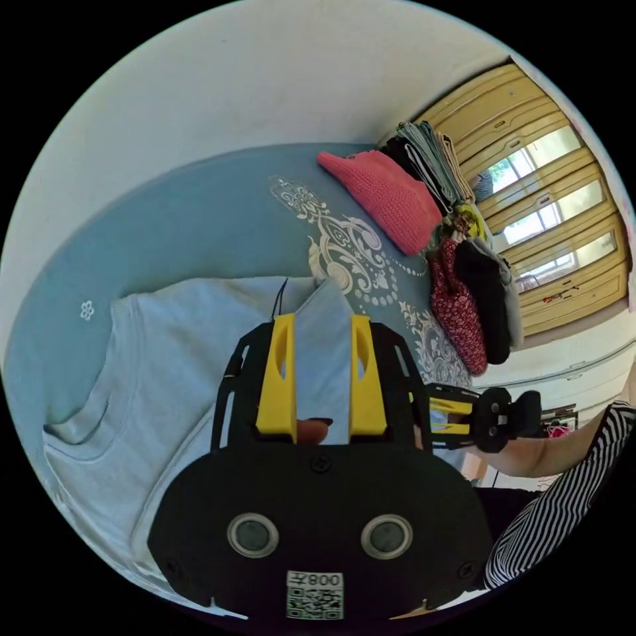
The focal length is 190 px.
depth of the spot at pixel 400,421
(Unit: cm) Round it. 6 cm
For this image, is the camera closer to the spot at pixel 424,272 or not, when compared with the spot at pixel 284,389? Yes or no? No
Give me the range from the camera to the spot at pixel 294,271. (Unit: cm) Round it. 28 cm
Does the spot at pixel 289,264 lie farther from the camera than the spot at pixel 396,298? Yes or no? No
What's the camera's distance to the spot at pixel 365,181, in cm? Round it. 37 cm
Please estimate how far the spot at pixel 424,272 lies from the spot at pixel 400,421. (Unit: cm) Round it. 58 cm
Q: distance between the spot at pixel 284,389 and the spot at pixel 294,271, in cm? Round it. 24 cm
